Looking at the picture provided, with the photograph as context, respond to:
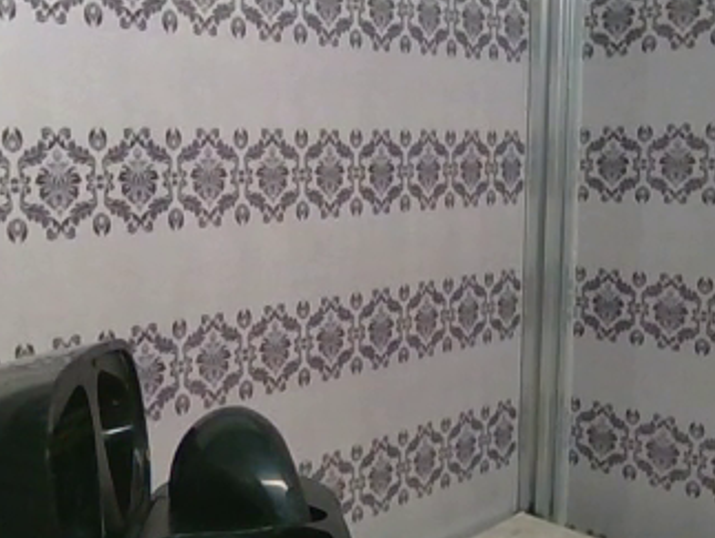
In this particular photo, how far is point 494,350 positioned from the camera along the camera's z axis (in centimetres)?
88.4

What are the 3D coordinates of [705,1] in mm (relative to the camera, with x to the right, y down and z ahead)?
(291, -227, 789)

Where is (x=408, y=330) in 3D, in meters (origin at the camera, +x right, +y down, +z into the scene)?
(0.043, 0.055, 0.788)

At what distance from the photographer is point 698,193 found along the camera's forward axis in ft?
2.65

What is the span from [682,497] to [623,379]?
0.12m

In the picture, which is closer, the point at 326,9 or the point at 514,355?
the point at 326,9

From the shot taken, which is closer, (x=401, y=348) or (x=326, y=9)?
(x=326, y=9)

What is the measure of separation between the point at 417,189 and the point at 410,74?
9.9 centimetres

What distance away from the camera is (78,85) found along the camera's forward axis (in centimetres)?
54.1

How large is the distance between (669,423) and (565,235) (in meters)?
0.20

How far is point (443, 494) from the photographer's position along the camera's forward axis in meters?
0.84

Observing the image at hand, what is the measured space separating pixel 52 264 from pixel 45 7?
16.0 centimetres

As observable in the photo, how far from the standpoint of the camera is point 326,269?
711mm

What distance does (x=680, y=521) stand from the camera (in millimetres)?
846

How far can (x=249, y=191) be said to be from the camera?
64.7 cm

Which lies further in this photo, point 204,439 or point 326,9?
point 326,9

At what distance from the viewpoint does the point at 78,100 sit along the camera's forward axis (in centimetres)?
54.2

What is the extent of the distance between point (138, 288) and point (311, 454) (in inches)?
8.67

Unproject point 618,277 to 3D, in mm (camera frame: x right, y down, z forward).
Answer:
(244, 9, 868)

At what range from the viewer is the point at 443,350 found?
0.83 meters

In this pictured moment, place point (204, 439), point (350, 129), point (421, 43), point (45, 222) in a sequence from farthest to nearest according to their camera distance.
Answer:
point (421, 43) > point (350, 129) > point (45, 222) > point (204, 439)

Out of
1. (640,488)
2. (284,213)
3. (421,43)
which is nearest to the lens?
(284,213)

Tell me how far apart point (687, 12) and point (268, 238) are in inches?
16.67
